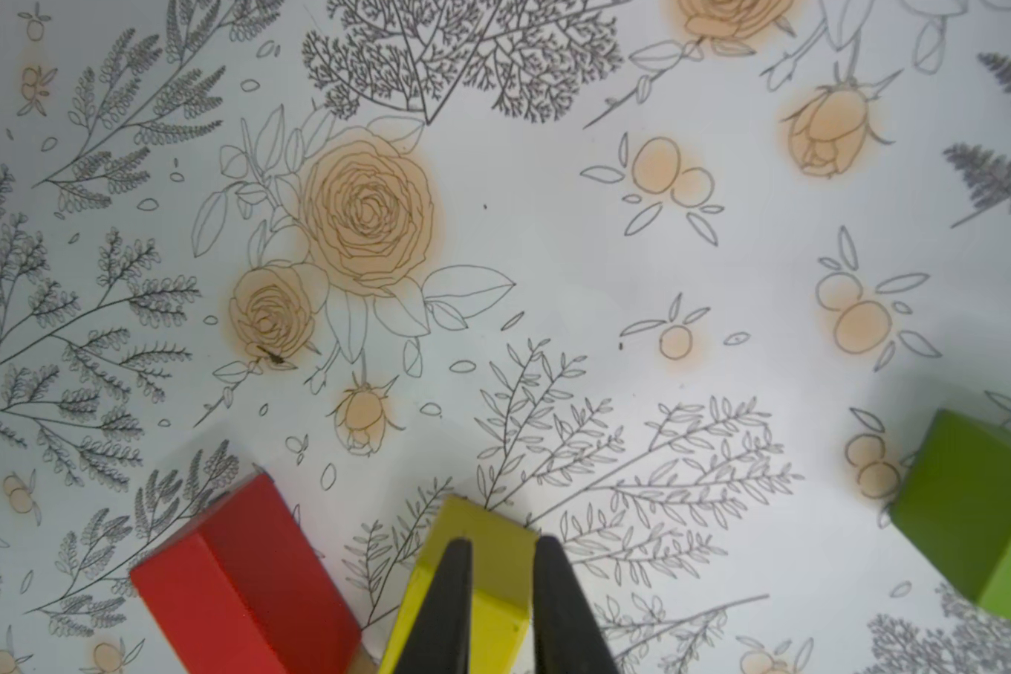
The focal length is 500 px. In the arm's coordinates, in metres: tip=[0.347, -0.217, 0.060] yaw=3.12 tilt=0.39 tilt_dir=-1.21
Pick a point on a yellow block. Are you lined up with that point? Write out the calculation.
Yellow block: at (498, 598)
Where the gripper would land: (520, 450)
Offset right in the image ≈ -0.003 m
Offset up in the image ≈ -0.023 m
Image right, in the arm's axes = (cos(yaw), sin(yaw)) = (cos(3.12), sin(3.12)) = (-1.000, 0.022)
Image up, in the arm's axes = (-sin(yaw), cos(yaw)) = (-0.022, -1.000)
Move = offset right × image right + offset up × image up = -0.003 × (-1.000, 0.022) + (-0.023) × (-0.022, -1.000) = (0.004, 0.023) m
Target = tip + move = (0.347, -0.217) + (0.004, 0.023) = (0.351, -0.194) m
Length of the move = √(0.004² + 0.023²) = 0.023 m
Lined up (within 0.02 m)? 0.023 ≥ 0.02, so no
